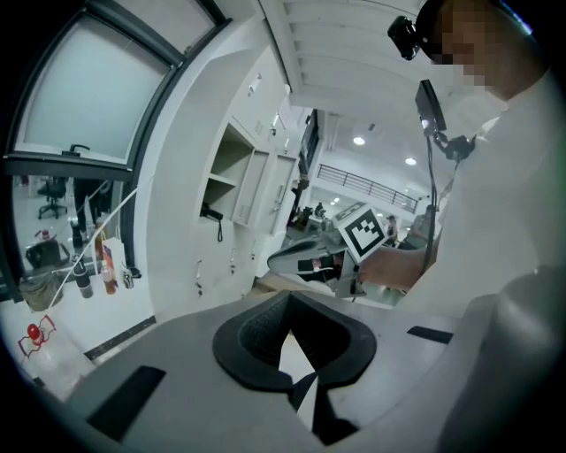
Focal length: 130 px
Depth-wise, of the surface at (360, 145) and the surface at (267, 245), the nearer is the surface at (267, 245).
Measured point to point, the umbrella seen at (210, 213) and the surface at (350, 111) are 2.26 m apart.
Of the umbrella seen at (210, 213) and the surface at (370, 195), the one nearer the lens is the umbrella seen at (210, 213).
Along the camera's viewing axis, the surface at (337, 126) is 4.19 m out.
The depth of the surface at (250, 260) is 1.14 m.
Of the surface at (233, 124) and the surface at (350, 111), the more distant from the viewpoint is the surface at (350, 111).
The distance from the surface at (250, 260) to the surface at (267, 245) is 0.28 m.
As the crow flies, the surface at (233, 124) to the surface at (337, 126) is 5.48 m.
